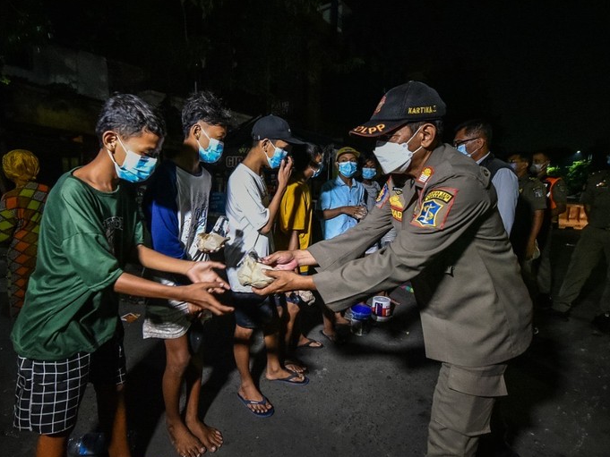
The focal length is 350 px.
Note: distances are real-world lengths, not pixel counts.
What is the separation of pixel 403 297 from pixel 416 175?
3.94 meters

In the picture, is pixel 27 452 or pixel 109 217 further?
pixel 27 452

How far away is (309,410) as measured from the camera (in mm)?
2810

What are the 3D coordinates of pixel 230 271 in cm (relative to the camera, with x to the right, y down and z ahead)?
(-58, 33, 265)

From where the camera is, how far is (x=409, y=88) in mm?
1867

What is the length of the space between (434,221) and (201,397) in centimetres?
242

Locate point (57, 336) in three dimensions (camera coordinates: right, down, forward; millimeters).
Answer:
(-1101, 482, 1479)

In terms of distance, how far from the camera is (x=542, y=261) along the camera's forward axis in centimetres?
552

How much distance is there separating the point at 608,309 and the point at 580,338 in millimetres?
710

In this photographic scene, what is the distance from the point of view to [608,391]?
11.0ft

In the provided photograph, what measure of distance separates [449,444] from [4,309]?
5.35 meters

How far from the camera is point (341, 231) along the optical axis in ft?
14.4

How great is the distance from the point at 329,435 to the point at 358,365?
1.07 meters

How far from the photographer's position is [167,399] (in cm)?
226

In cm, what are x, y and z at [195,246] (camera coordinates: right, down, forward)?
(-76, 12, 238)

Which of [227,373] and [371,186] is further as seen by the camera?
[371,186]

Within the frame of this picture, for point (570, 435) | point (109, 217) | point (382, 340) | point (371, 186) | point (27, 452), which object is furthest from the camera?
point (371, 186)

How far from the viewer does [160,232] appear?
2.15m

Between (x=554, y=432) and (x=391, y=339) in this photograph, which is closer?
(x=554, y=432)

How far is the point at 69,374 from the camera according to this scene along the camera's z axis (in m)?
1.53

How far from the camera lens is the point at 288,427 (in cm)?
260

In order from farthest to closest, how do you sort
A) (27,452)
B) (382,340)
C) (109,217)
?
(382,340) → (27,452) → (109,217)

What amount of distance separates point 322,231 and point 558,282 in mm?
5090
